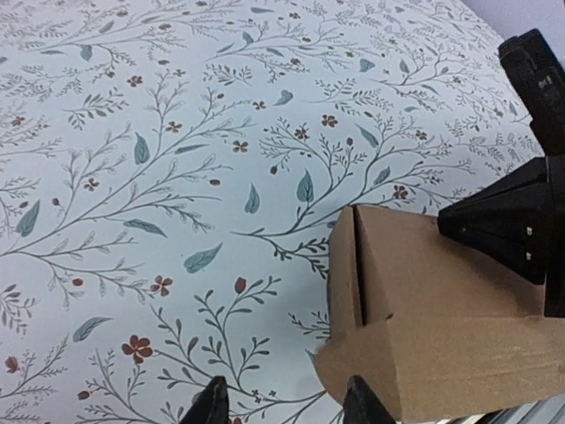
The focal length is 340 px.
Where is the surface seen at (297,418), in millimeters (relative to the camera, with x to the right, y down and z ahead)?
(9, 133, 191)

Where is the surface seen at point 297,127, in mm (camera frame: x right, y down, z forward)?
(14, -78, 307)

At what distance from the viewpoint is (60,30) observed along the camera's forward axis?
0.329 meters

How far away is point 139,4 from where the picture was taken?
1.224 ft

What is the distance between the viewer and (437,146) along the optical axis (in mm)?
334

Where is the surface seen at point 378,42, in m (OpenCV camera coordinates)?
(0.130, -0.233, 0.414)

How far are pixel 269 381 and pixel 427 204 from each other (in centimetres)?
20.6

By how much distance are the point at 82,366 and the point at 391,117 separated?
35.6 cm

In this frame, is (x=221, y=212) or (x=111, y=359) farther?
(x=221, y=212)

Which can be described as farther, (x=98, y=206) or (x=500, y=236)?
(x=98, y=206)

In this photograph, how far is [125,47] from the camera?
32.5cm

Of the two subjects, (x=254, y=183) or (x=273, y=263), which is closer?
(x=273, y=263)

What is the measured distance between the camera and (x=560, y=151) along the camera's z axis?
0.115 metres

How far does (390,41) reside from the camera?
1.389 feet

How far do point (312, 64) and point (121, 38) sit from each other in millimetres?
227

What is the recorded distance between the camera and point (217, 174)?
10.53 inches

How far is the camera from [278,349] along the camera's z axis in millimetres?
212

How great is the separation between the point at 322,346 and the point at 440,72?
399 millimetres

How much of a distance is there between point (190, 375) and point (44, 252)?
14.1cm

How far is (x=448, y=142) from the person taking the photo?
342 mm

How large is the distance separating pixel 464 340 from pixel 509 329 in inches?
1.26
